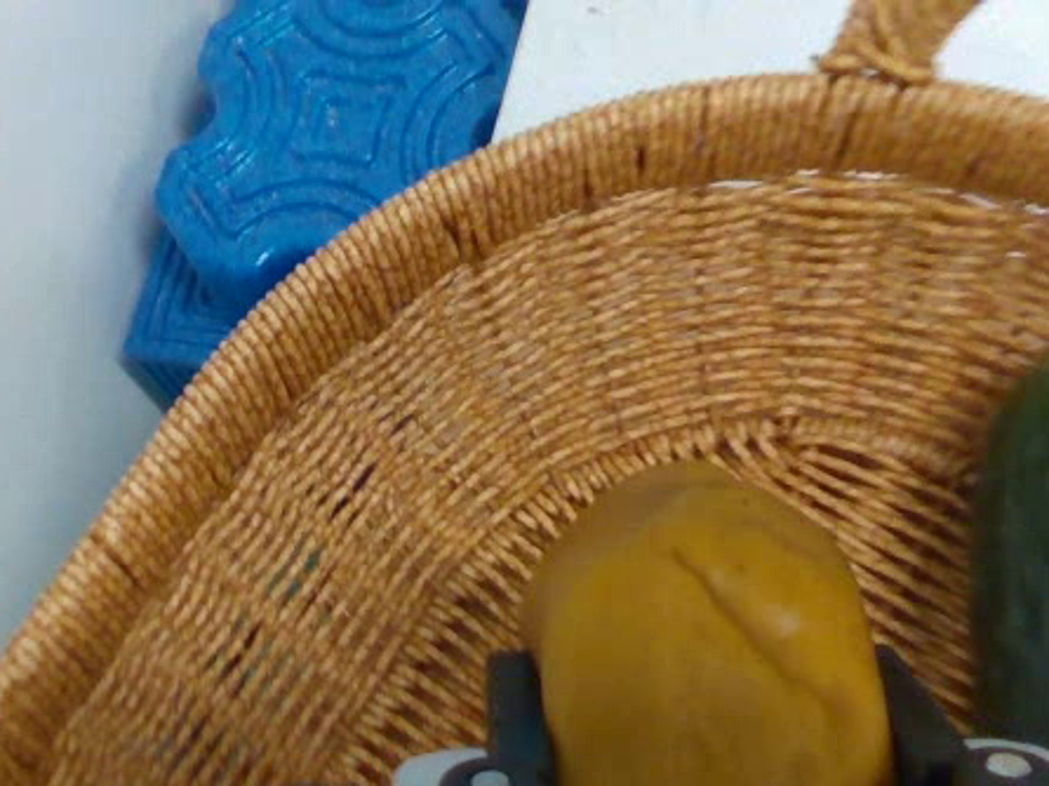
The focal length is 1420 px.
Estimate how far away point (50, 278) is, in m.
0.474
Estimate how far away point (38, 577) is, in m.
0.481
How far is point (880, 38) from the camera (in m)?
0.280
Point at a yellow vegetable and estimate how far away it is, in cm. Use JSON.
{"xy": [692, 617], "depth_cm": 16.7}
